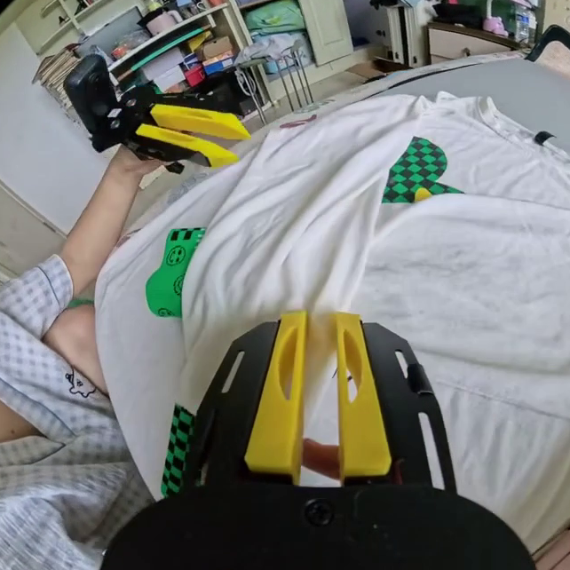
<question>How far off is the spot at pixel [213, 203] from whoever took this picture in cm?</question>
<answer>32.2cm.</answer>
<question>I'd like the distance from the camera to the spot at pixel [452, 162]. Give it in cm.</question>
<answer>23.1cm.</answer>
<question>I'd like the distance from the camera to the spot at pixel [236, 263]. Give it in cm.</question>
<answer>23.4cm.</answer>
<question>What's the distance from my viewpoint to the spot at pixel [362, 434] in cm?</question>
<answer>5.9cm.</answer>
